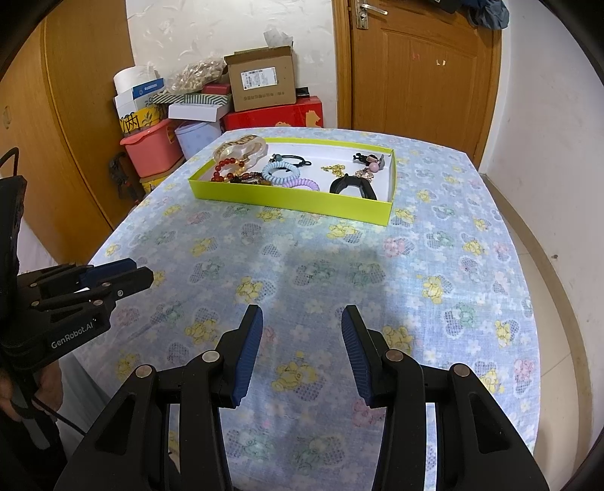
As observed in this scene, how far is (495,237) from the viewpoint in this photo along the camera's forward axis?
0.227 m

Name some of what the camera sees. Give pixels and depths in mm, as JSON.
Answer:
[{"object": "brown wooden door", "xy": [415, 71], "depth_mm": 716}]

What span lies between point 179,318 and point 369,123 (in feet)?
3.608

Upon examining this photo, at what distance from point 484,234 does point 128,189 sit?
1.127 meters

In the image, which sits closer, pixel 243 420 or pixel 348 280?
pixel 243 420

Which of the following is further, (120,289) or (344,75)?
(344,75)

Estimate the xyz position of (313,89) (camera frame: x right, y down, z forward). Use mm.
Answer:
(56, -735, 857)

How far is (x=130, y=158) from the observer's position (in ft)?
2.430

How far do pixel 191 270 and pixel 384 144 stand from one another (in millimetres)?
410

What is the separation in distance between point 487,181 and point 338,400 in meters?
1.588

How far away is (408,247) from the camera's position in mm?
228

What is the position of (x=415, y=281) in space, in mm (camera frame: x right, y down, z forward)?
(108, 27, 200)

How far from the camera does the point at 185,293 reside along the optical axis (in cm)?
21.0

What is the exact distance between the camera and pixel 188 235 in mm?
268

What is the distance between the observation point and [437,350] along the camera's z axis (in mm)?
153

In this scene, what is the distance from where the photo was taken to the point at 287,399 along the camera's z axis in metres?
0.143

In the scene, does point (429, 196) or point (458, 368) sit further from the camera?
point (429, 196)

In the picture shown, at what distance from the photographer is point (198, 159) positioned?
0.428 meters
